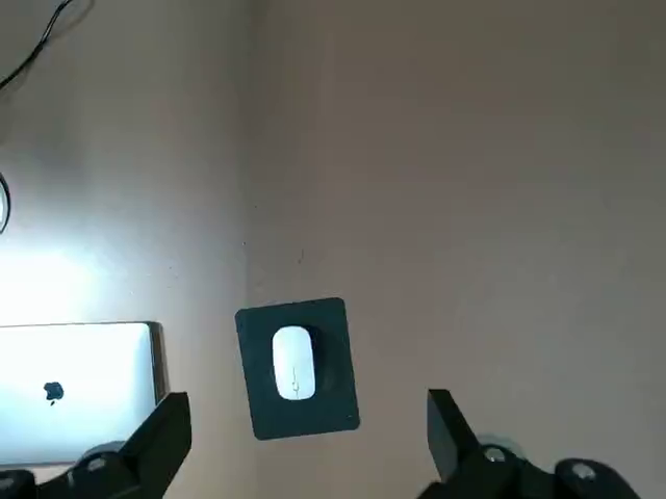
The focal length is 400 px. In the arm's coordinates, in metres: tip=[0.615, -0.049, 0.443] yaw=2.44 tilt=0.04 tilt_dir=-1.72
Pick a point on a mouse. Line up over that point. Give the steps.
Mouse: at (293, 362)
Going straight down, the gripper lands at: (336, 264)
Offset right in the picture ≈ -0.064 m
Offset up in the picture ≈ -0.142 m
Picture right, in the arm's axes = (cos(yaw), sin(yaw)) = (cos(2.44), sin(2.44)) = (-0.764, 0.645)
Picture up, in the arm's axes = (-sin(yaw), cos(yaw)) = (-0.645, -0.764)
Move = offset right × picture right + offset up × picture up = -0.064 × (-0.764, 0.645) + (-0.142) × (-0.645, -0.764) = (0.140, 0.067) m
Target = tip + move = (0.615, -0.049) + (0.140, 0.067) = (0.755, 0.018) m
Length of the move = √(0.140² + 0.067²) = 0.155 m
Already lined up (within 0.02 m)? 0.155 ≥ 0.02, so no
